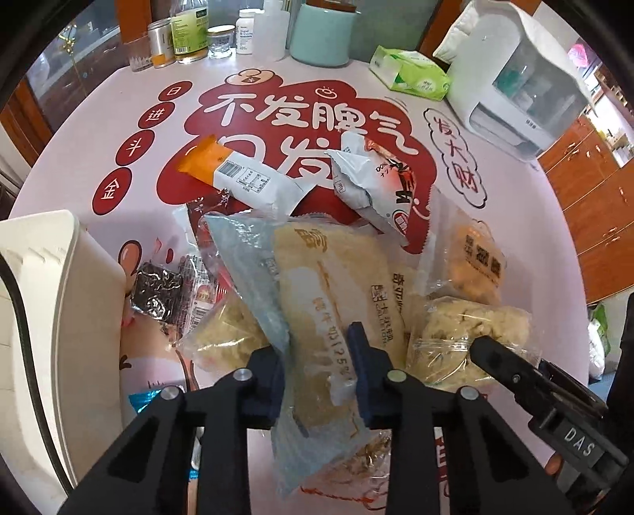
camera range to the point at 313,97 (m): 0.285
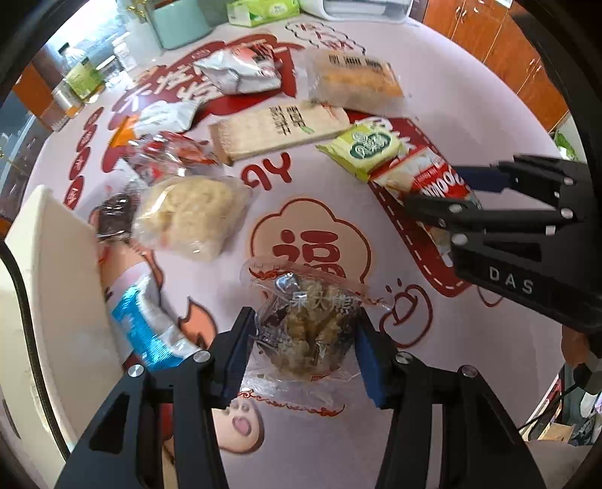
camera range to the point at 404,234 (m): 0.163
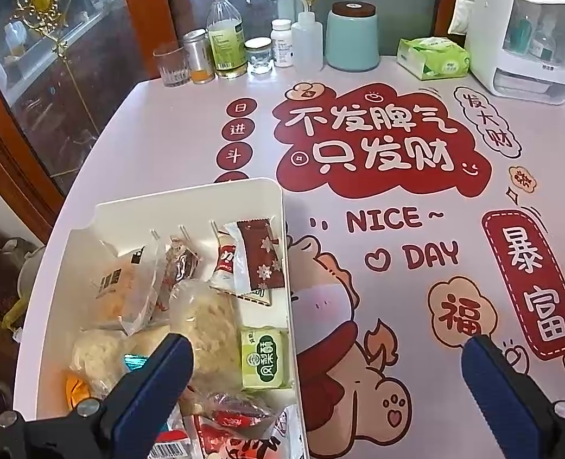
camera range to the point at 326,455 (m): 0.248
